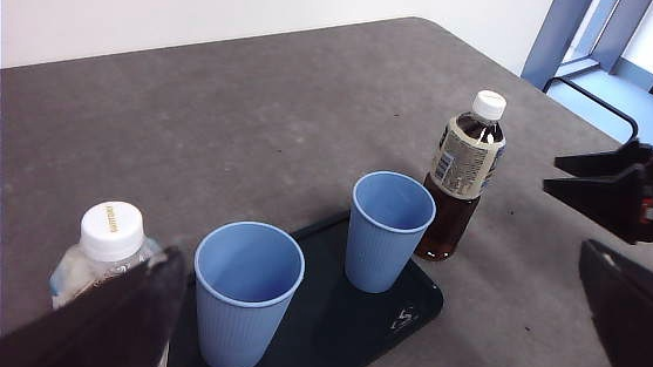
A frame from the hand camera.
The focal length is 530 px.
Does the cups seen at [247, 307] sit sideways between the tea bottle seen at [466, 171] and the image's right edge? no
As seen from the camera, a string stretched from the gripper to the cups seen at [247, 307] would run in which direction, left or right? left
